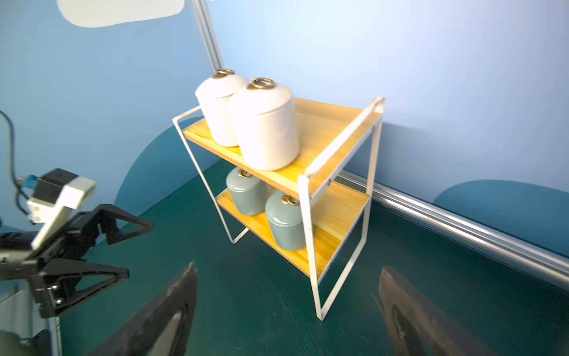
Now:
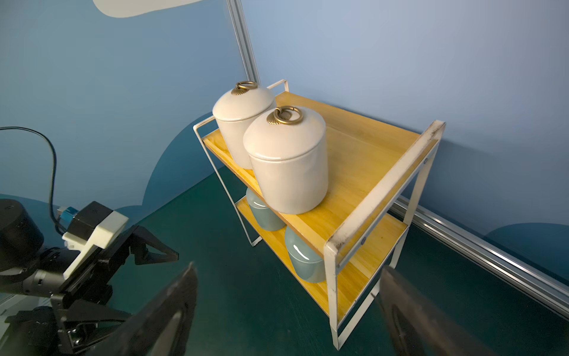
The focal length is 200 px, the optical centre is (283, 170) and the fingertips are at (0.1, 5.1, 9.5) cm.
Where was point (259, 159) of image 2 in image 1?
[241, 117]
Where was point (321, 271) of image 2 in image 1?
[300, 235]
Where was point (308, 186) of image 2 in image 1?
[282, 141]
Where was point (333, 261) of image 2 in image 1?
[306, 191]
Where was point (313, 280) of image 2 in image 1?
[294, 248]
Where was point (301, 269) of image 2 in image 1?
[282, 236]
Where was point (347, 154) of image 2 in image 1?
[312, 128]
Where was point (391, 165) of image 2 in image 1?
[345, 127]
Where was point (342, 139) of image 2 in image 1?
[307, 119]
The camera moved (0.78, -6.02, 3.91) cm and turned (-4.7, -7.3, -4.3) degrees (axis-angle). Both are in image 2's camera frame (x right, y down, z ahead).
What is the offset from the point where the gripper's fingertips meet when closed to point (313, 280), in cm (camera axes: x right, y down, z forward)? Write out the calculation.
Same point in image 1: (294, 248)
Lens distortion: small
With the camera's turn undone = (294, 248) rotated by (4.7, 7.3, 4.3) degrees = (314, 232)
Shift in y = 232 - 280 = -48 px
Pixels from centre = 232 - 170 = 62 px
Depth = (focal length × move down - pixels from centre × move ahead) / shift = (200 × (-6.02) - 62 × 3.91) / (-48) = (-1204 - 242.42) / (-48) = -1446.42 / (-48) = 30.1 cm
Right of the camera ≈ 4.5 cm
Down from the camera ≈ 15.5 cm
From the fingertips = (right, down, depth) - fingertips = (4.5, 15.5, 30.1) - (0.1, 5.1, 9.5) = (4.4, 10.4, 20.6) cm
Between the fingers? no
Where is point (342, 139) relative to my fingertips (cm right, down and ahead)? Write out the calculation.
Same point in image 1: (307, 119)
Lens distortion: small
With the camera's turn undone = (307, 119) rotated by (4.7, 7.3, 4.3) degrees = (339, 103)
Shift in y = 103 - 139 = -36 px
Pixels from centre = 103 - 170 = -67 px
Depth = (focal length × move down - pixels from centre × move ahead) / shift = (200 × (-6.02) - (-67) × 3.91) / (-36) = (-1204 - (-261.97)) / (-36) = -942.03 / (-36) = 26.2 cm
Right of the camera ≈ 7.6 cm
Down from the camera ≈ -3.7 cm
From the fingertips = (right, down, depth) - fingertips = (7.6, -3.7, 26.2) - (0.1, 5.1, 9.5) = (7.5, -8.8, 16.7) cm
Between the fingers? no
